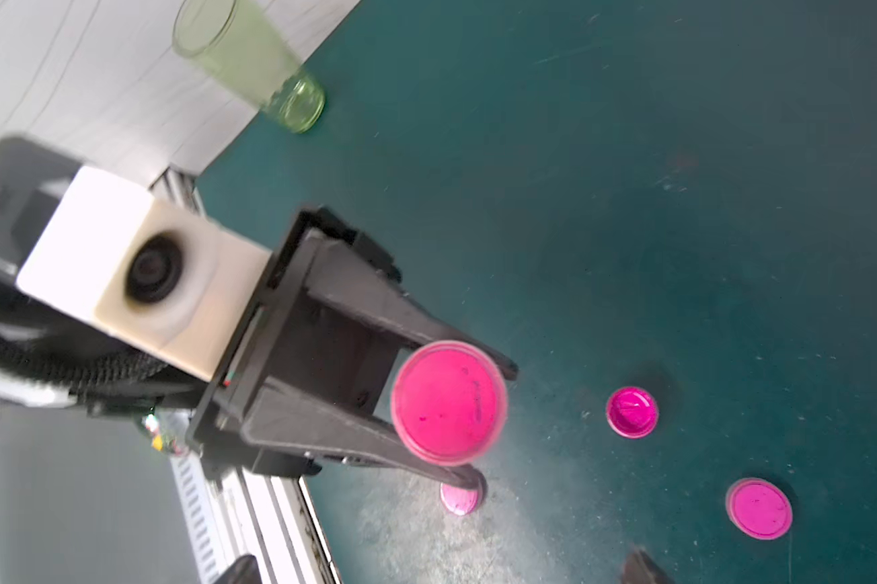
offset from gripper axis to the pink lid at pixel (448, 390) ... 0.4 centimeters to the right; 1.5 centimeters up
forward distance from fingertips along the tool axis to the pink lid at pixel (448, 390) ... 4.5 centimeters
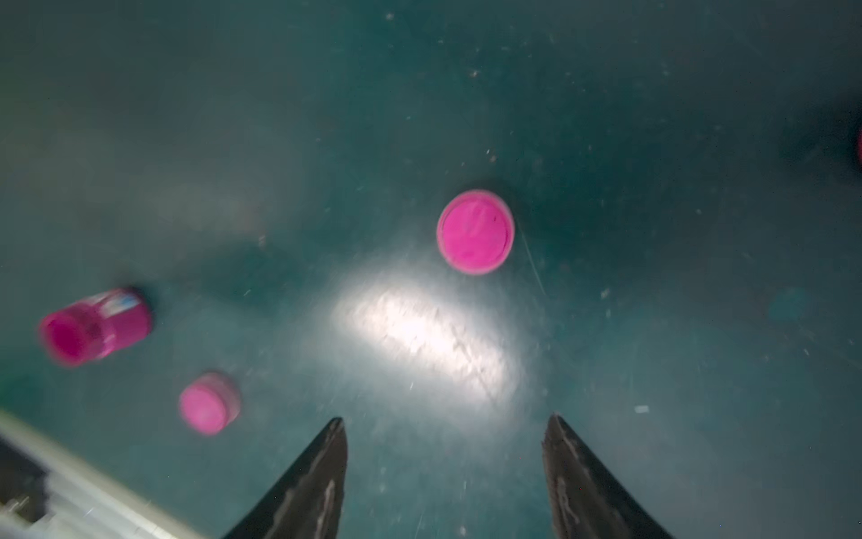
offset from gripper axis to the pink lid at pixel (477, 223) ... 1.5 centimeters to the right; 4.5 centimeters up
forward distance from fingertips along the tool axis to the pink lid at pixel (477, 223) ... 5.8 centimeters
